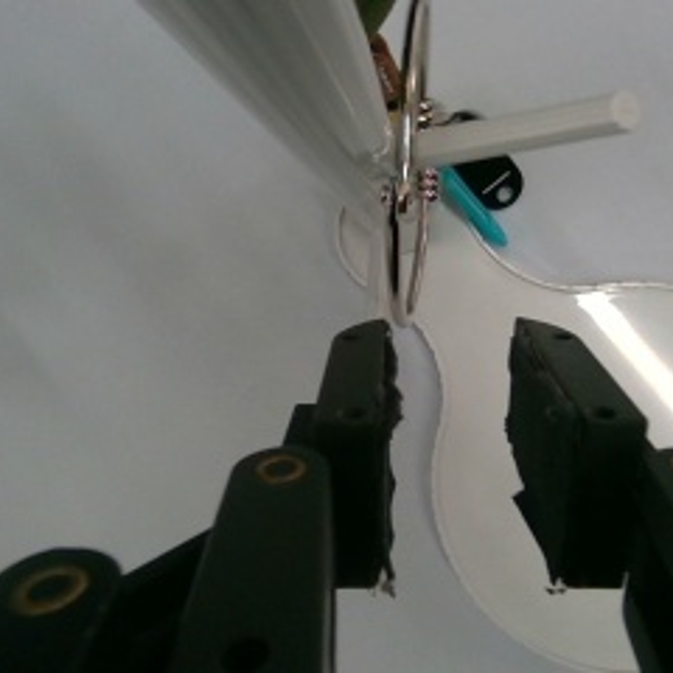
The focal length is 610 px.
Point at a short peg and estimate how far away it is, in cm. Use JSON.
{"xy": [534, 127], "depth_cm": 11.4}
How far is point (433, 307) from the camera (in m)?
0.264
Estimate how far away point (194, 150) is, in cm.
28.1
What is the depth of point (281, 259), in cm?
27.9
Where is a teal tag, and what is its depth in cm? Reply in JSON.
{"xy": [478, 217], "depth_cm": 26.0}
